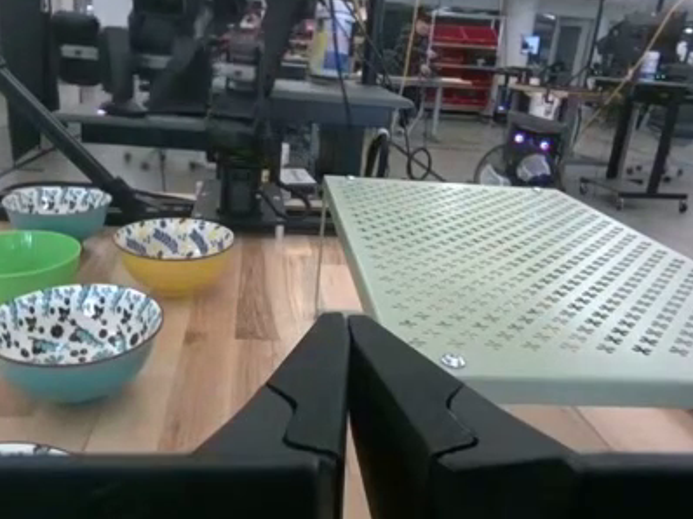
Is the patterned bowl at (x=187, y=237) narrow enough for fingers limited to a 0.062 m opening?
A) Yes B) No
-> B
Which way, right or left, should the patterned bowl at (x=187, y=237) be shifted to be centred horizontally in the image?
A) right B) left
-> A
